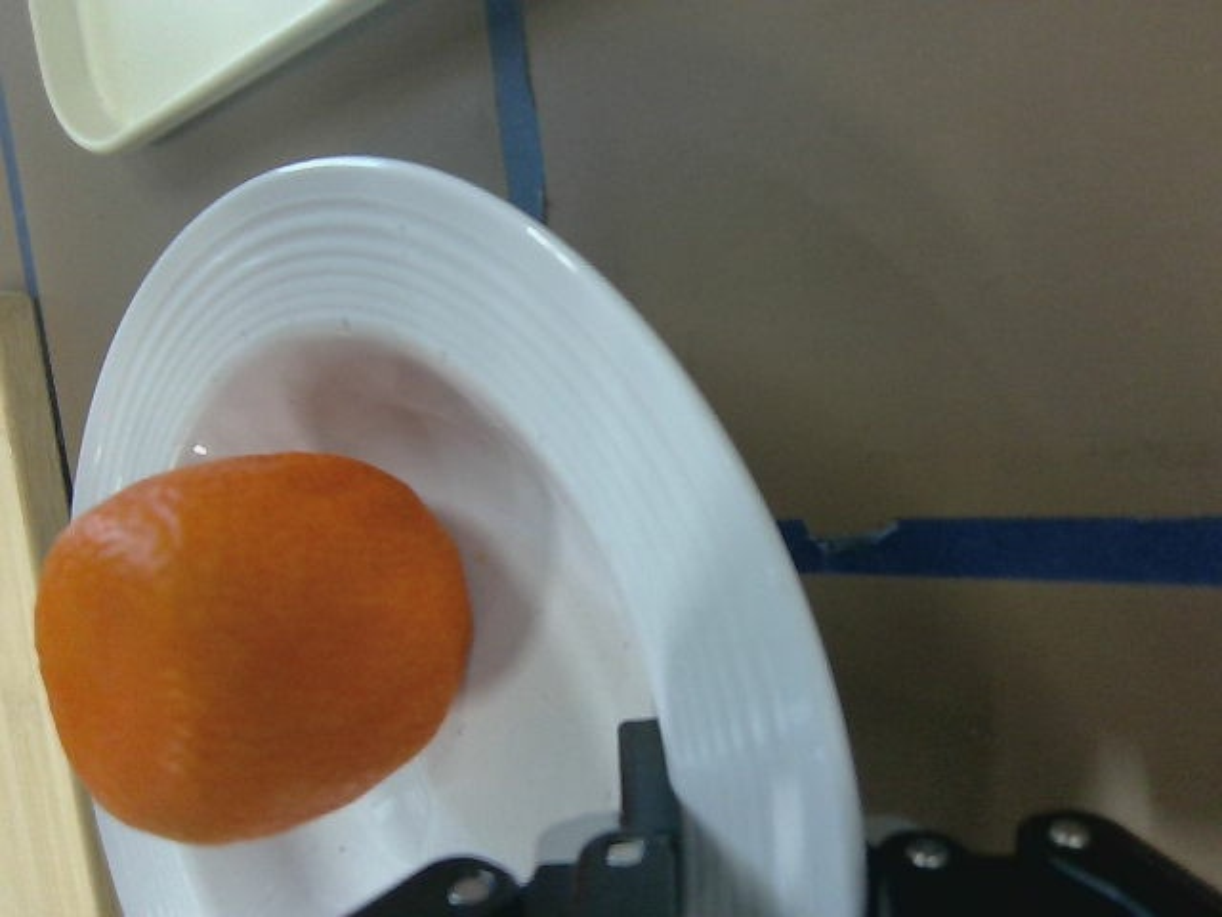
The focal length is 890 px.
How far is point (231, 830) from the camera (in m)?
0.15
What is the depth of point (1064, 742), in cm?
14.0
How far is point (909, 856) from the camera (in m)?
0.11
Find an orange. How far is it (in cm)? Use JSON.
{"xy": [252, 619], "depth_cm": 14.5}
